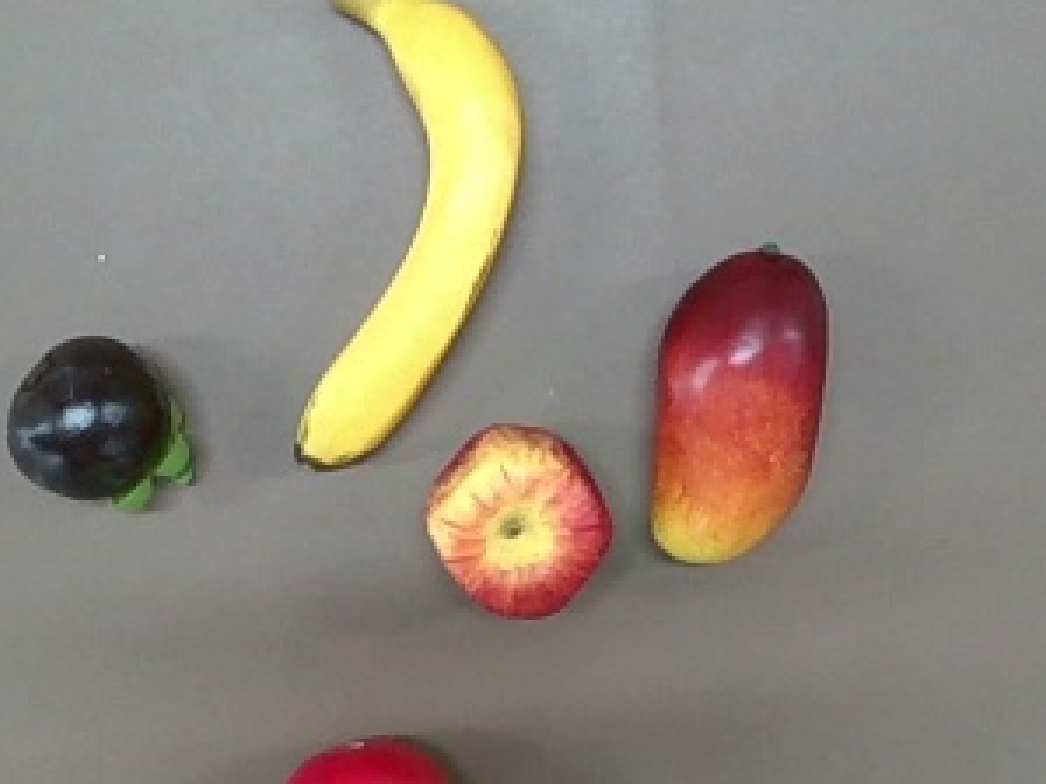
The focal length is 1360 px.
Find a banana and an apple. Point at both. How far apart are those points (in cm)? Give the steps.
Banana: at (428, 225), depth ≈ 50.8 cm
Apple: at (519, 523), depth ≈ 49.7 cm
Difference across the image ≈ 11.6 cm
Depth difference = 50.8 - 49.7 = 1.1 cm
Total distance = sqrt(difference across the image^2 + depth difference^2) = sqrt(11.6^2 + 1.1^2) = 11.7 cm
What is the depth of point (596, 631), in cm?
56.4
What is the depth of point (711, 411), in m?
0.498
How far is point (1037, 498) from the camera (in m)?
0.553
